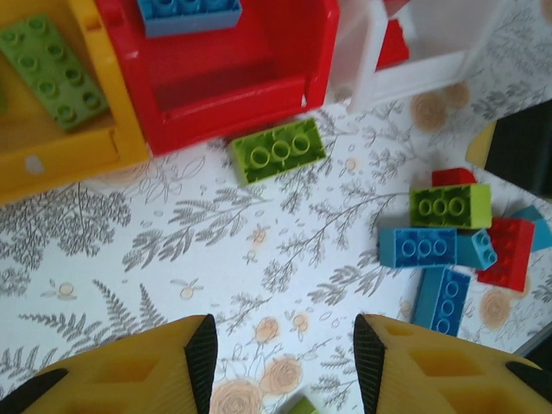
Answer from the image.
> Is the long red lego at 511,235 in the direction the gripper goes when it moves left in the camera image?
No
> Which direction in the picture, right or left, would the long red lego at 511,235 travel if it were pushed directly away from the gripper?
Right
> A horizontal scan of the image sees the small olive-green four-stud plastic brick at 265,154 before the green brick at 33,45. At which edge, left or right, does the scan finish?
Left
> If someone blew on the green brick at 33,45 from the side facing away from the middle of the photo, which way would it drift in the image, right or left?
Right
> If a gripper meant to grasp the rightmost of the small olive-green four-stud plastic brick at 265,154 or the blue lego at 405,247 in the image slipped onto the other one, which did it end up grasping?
The small olive-green four-stud plastic brick
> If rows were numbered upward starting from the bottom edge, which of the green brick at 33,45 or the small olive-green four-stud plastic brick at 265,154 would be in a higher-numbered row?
The green brick
